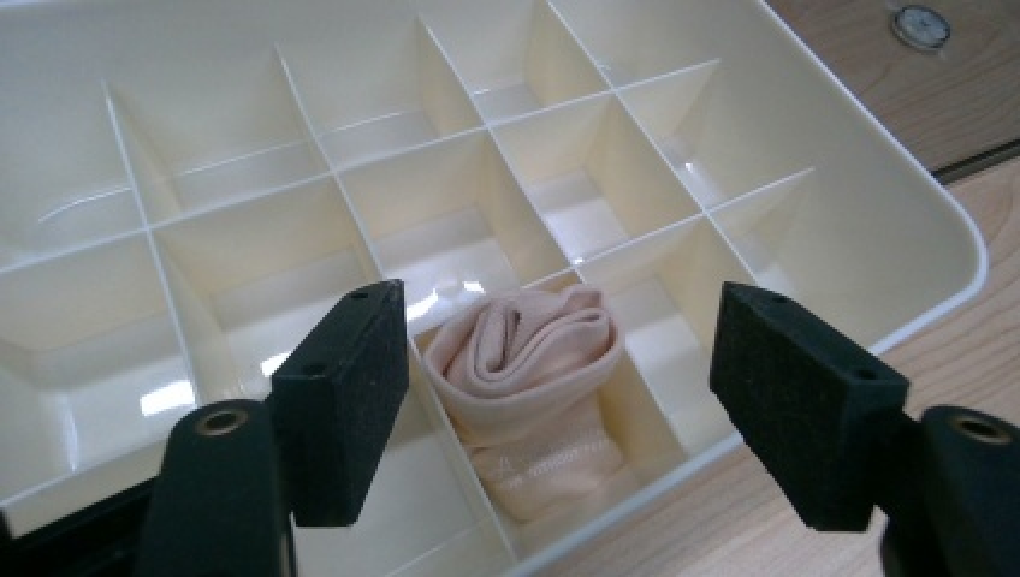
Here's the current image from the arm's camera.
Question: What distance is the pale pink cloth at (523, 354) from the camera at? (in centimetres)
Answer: The camera is 14.1 centimetres from the pale pink cloth at (523, 354).

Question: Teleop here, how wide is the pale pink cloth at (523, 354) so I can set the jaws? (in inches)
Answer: 2.0 inches or so.

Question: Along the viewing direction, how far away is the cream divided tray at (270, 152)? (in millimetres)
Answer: Roughly 227 millimetres from the viewpoint.

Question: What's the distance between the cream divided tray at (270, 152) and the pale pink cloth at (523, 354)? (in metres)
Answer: Just about 0.158 metres.

